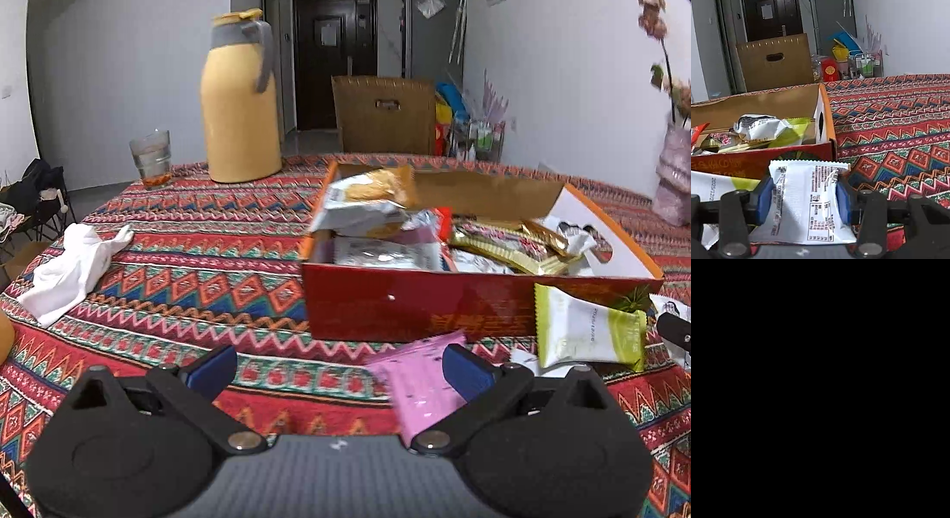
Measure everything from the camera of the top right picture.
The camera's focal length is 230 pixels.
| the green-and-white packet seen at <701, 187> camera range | 186 millimetres |
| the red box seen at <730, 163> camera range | 202 millimetres |
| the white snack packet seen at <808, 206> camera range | 120 millimetres |
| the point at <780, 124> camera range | 273 millimetres |
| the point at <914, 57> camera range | 1298 millimetres |
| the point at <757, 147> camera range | 270 millimetres |
